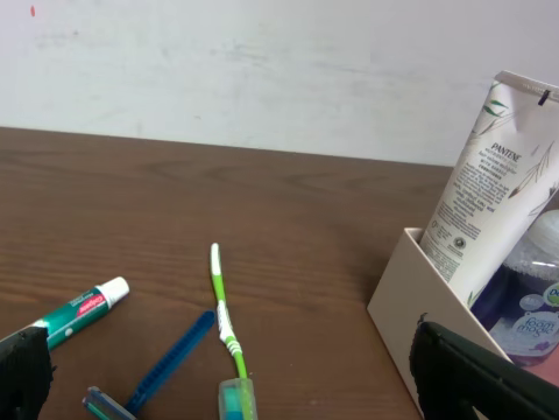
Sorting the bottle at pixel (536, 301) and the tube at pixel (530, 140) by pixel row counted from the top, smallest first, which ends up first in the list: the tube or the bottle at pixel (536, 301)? the tube
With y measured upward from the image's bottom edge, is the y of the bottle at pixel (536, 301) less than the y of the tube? yes
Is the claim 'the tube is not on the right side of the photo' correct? no
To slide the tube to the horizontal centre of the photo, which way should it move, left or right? left
